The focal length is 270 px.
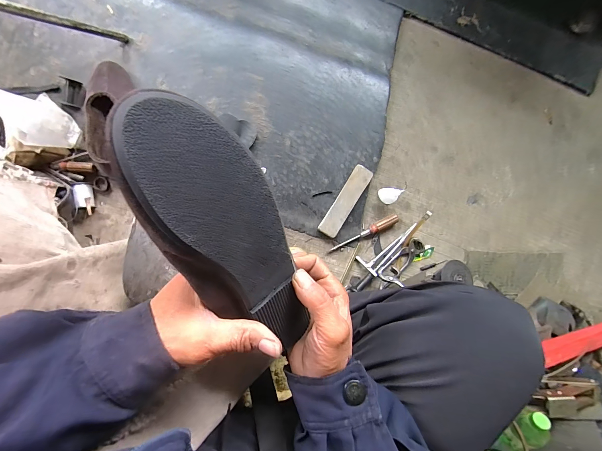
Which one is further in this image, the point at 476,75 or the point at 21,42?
the point at 476,75

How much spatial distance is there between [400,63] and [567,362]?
0.79 metres

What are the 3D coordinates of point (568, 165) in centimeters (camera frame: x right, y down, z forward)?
(67.3, -15.2, 68.6)

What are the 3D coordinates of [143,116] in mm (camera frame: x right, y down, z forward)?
(-84, -58, 146)

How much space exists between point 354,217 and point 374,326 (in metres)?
0.38

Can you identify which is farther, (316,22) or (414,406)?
(316,22)

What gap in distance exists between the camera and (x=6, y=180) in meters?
0.35

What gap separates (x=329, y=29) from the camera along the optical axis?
0.65 meters

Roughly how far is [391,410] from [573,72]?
927mm

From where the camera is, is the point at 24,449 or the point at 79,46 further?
the point at 79,46

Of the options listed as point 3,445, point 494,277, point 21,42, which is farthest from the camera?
point 494,277

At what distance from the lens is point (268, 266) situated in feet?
0.74

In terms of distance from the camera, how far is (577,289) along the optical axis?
2.176 ft

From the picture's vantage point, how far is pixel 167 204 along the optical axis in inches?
6.30

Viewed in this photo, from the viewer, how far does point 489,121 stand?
2.321ft

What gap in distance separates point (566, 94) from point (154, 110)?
3.173ft

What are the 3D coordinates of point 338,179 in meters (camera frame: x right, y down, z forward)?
(0.092, -0.110, 0.660)

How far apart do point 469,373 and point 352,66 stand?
26.01 inches

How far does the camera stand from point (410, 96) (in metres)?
0.68

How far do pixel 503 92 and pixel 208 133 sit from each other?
2.750 ft

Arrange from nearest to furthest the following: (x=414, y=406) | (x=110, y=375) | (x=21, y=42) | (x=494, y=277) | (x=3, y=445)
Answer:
(x=3, y=445) → (x=110, y=375) → (x=414, y=406) → (x=21, y=42) → (x=494, y=277)

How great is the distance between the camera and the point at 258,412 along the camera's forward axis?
311 mm

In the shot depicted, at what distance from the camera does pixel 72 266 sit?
0.25m
